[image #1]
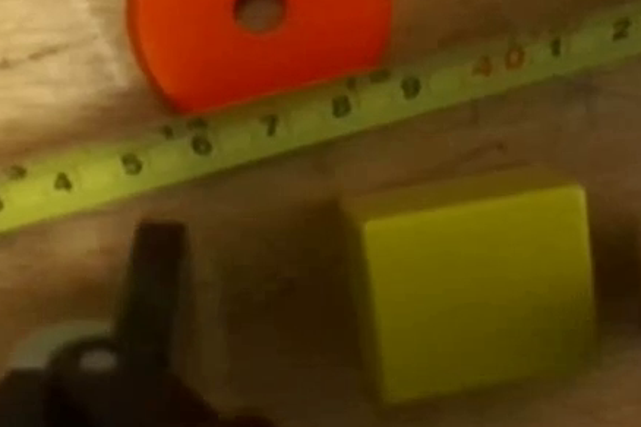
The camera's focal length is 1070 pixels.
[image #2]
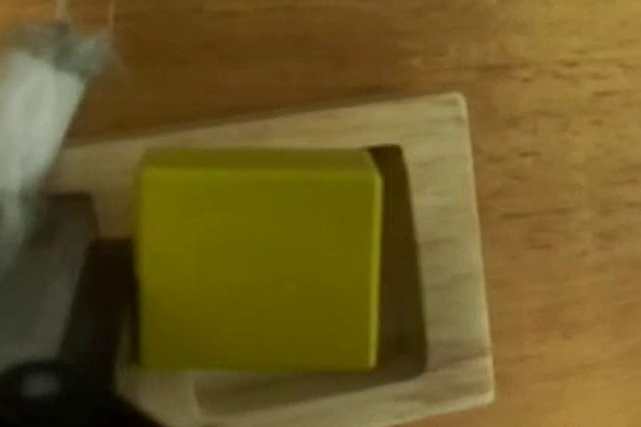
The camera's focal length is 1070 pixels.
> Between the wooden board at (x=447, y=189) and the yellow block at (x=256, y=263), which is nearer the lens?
the yellow block
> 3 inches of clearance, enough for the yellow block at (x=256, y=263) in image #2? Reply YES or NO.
YES
